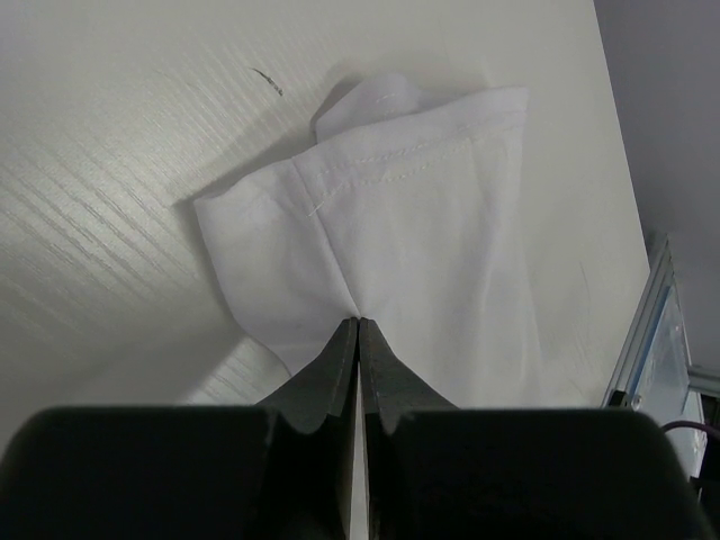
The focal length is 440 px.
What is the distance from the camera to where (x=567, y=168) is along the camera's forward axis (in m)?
0.33

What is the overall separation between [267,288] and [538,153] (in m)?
0.22

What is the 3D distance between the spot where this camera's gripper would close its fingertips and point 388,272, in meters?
0.05

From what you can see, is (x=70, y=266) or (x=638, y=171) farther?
(x=638, y=171)

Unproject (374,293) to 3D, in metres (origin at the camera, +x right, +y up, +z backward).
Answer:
(0.005, -0.007, -0.184)

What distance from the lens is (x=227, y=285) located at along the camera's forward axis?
146mm

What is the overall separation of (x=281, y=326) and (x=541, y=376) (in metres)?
0.23

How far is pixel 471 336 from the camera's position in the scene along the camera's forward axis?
0.24 metres

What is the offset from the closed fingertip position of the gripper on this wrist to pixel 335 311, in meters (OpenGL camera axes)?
(-0.008, 0.005, -0.015)

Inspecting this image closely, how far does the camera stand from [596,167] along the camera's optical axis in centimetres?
36.7

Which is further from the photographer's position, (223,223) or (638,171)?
(638,171)

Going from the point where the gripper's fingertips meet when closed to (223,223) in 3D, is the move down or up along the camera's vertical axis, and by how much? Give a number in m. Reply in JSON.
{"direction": "up", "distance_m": 0.034}

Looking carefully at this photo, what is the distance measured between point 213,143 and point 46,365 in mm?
81

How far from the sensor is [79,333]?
0.12 metres

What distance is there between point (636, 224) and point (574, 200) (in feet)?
0.53

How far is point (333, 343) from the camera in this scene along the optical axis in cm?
11.8

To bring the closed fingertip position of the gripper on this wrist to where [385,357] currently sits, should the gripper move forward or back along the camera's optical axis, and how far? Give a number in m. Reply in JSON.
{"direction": "back", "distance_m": 0.042}

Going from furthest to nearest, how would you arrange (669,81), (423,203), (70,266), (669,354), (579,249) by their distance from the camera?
(669,354) → (669,81) → (579,249) → (423,203) → (70,266)

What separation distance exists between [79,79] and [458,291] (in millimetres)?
177

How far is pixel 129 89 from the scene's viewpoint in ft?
0.41

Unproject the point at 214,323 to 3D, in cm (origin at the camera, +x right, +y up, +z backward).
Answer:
(-5.0, -1.6, -14.9)

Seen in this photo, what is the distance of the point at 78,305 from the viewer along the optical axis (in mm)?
122

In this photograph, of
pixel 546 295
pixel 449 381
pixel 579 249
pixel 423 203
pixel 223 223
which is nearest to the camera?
pixel 223 223

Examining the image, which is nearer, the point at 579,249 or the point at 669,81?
the point at 579,249

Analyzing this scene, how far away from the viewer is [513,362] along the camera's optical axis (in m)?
0.28

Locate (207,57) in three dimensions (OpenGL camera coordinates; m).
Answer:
(-0.050, 0.070, -0.140)

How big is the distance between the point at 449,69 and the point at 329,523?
0.708ft
